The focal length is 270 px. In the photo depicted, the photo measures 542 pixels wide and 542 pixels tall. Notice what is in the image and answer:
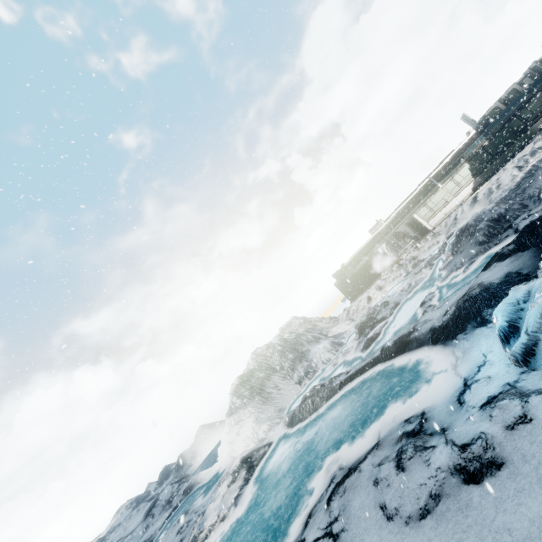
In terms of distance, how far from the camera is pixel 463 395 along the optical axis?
770cm

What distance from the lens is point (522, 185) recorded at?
15.8m

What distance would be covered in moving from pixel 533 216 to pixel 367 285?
2447cm

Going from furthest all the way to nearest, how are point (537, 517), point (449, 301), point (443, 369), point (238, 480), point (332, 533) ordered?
point (238, 480) → point (449, 301) → point (443, 369) → point (332, 533) → point (537, 517)

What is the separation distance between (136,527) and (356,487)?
42037 mm

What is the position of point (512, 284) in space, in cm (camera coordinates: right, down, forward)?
(874, 51, 980)

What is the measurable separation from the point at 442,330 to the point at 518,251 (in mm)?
4353

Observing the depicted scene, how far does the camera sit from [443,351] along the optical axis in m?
10.9

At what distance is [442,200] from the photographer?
1212 inches

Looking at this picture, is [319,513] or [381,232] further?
[381,232]

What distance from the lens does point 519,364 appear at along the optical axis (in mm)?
6812

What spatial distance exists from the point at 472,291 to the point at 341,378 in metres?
9.79

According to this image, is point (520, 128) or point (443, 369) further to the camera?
point (520, 128)

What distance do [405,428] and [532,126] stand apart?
3263cm

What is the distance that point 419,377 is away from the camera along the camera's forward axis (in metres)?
11.2

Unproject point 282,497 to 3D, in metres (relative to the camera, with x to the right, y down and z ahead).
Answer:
(0.53, 10.59, 12.66)

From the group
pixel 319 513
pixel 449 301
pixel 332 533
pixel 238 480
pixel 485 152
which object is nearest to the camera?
pixel 332 533

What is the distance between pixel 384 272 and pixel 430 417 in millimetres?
29428

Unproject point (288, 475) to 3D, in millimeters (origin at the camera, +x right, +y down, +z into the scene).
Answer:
(893, 10518, 13938)

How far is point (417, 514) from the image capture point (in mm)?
5871

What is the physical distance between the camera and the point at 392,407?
35.6 ft

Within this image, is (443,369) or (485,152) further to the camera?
(485,152)

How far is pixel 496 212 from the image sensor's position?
1605 cm
